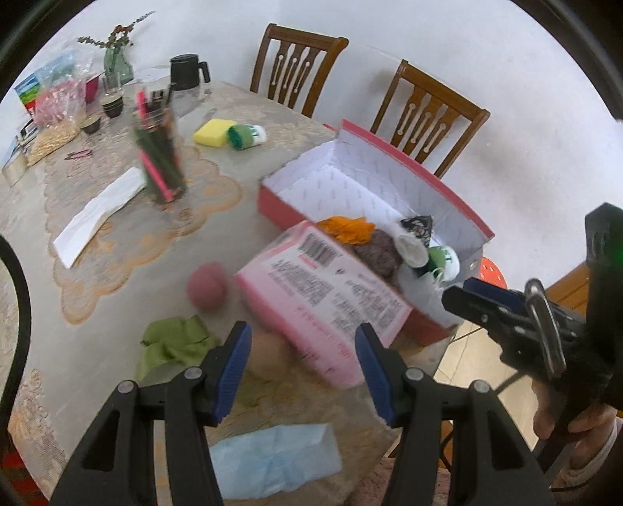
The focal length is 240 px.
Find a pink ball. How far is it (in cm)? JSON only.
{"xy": [205, 286], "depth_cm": 20.4}
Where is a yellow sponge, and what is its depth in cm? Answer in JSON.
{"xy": [210, 132], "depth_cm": 34.0}
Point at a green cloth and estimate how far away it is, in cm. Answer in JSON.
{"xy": [173, 342], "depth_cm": 19.3}
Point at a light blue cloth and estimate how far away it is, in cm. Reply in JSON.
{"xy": [272, 463], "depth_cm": 14.5}
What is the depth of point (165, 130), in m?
0.20
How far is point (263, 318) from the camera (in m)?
0.21
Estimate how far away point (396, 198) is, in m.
0.34
